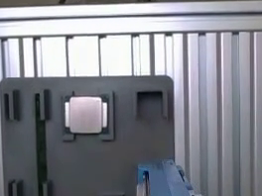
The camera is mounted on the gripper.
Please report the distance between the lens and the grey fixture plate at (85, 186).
Roughly 46 centimeters.
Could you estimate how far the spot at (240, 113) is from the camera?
About 47 centimeters.
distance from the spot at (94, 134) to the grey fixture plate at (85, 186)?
It's about 6 centimeters.
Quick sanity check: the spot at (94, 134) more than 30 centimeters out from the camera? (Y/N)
Y.
